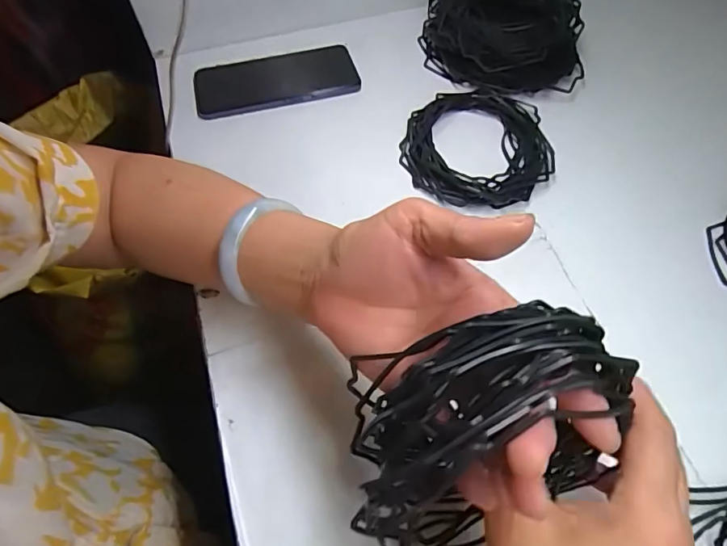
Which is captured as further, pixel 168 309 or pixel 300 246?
pixel 168 309

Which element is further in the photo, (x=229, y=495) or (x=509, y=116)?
(x=509, y=116)

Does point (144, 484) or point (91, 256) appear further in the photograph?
point (144, 484)

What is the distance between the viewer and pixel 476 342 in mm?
193

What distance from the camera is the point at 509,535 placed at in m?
0.18

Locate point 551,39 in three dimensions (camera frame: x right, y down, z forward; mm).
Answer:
(181, -226, 455)

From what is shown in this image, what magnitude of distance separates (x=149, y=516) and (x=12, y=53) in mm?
667

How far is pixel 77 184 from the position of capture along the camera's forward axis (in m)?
0.31

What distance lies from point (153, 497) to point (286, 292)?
28.4cm

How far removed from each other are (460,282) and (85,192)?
0.26m

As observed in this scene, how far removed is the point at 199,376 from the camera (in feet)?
2.46

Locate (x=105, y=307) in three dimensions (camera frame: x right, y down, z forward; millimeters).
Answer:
(-389, 52, 711)

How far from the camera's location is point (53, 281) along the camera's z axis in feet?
2.08

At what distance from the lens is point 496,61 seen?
0.46m

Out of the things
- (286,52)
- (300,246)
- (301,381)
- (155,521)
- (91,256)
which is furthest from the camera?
(286,52)

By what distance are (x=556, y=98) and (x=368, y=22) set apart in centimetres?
22.9

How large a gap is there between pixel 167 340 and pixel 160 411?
0.410 feet

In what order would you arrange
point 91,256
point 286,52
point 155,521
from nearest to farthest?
point 91,256, point 155,521, point 286,52

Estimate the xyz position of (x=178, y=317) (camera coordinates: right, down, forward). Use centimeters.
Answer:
(-28.1, 6.8, 71.6)

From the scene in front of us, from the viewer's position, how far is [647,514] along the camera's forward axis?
0.18 m

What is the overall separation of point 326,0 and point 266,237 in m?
0.38

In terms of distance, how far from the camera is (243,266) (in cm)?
28.3

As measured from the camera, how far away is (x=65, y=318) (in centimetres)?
72.3
